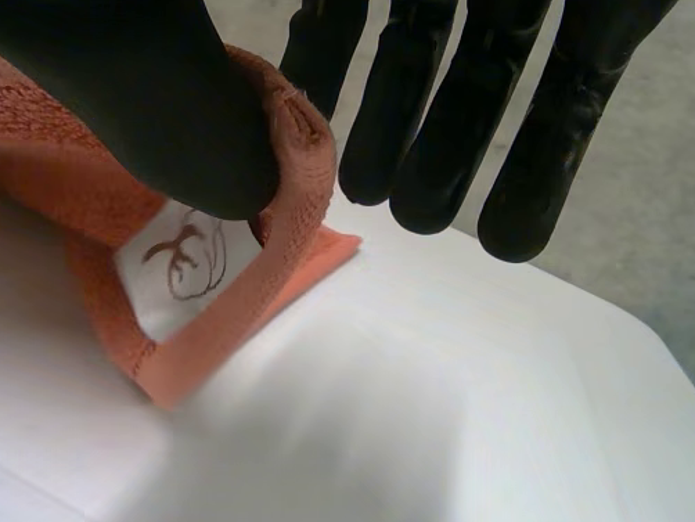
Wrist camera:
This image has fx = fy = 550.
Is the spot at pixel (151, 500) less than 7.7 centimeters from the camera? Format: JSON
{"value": false}
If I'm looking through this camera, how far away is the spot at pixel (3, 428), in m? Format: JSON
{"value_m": 0.157}
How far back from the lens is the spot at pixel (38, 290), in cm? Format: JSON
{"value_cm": 21.5}
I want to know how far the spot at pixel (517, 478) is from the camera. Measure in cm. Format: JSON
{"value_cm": 24.7}
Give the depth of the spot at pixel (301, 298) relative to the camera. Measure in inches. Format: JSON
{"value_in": 12.3}
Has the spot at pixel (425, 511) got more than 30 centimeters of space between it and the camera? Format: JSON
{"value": false}
